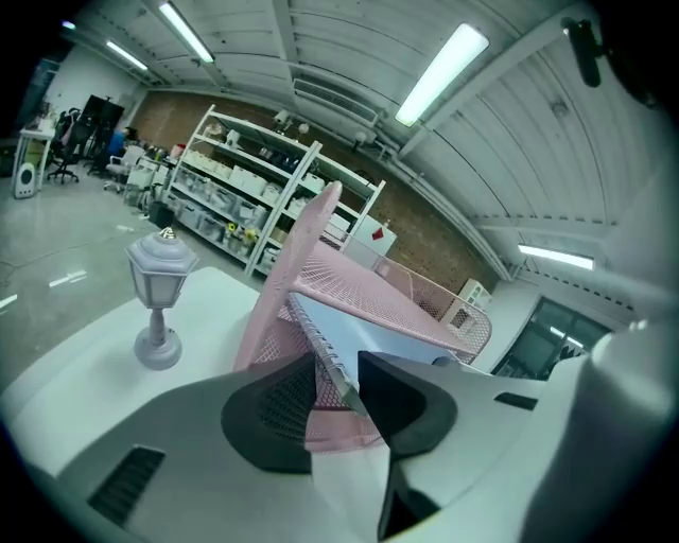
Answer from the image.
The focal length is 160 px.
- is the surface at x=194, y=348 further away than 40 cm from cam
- no
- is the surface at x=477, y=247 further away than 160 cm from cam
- yes
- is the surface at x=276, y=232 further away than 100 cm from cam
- yes
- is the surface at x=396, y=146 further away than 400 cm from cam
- no
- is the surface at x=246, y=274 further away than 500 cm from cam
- no
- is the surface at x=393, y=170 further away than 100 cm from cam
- yes
